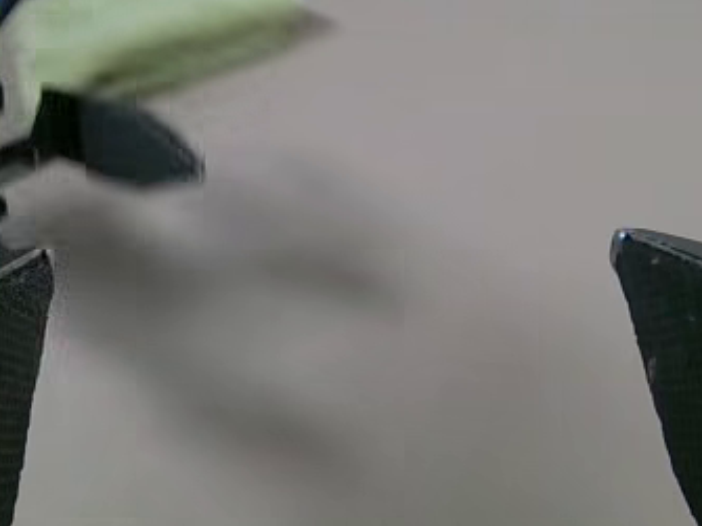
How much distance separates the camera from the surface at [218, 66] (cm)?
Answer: roughly 50.7 cm
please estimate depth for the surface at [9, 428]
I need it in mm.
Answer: roughly 82 mm
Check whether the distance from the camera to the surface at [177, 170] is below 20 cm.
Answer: no
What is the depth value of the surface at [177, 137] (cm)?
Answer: roughly 26.4 cm
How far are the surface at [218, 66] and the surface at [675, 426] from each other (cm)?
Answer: roughly 45.3 cm
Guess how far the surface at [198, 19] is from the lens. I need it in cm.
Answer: roughly 48.6 cm
